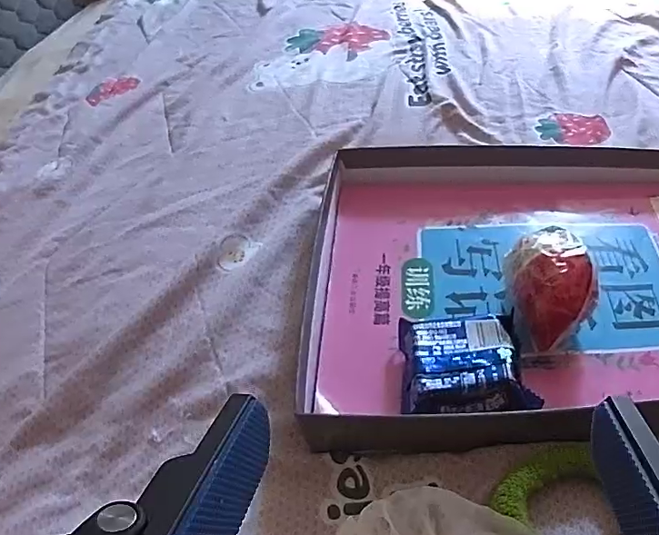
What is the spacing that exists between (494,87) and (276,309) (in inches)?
12.49

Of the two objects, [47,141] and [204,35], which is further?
[204,35]

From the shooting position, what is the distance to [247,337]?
1.056ft

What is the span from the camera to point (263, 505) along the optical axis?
0.821 feet

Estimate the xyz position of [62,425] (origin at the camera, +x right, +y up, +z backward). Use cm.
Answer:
(-15.5, -8.8, -28.6)

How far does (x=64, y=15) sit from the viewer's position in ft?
2.843

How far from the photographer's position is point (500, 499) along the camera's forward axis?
0.217 metres

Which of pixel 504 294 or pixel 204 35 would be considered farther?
pixel 204 35

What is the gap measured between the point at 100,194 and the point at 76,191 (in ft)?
0.088

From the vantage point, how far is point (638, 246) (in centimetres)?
33.8

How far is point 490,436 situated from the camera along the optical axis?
0.245 m

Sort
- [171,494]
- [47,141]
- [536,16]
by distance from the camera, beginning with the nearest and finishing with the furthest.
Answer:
[171,494] < [47,141] < [536,16]

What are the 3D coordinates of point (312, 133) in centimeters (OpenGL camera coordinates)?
(-1.6, 11.2, -46.7)

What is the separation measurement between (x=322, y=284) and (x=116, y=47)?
50.8 centimetres

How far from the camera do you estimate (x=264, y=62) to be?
568mm

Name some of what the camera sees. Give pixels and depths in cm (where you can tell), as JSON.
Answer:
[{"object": "red wrapped egg-shaped toy", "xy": [550, 288], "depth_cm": 26.6}, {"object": "dark blue snack packet", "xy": [461, 364], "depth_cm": 26.0}, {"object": "bed", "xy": [99, 214], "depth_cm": 41.6}, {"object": "green ring", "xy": [567, 514]}, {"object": "shallow cardboard tray", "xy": [626, 214], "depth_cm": 36.0}]

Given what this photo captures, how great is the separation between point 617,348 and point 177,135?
397mm

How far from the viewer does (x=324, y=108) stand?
1.623ft
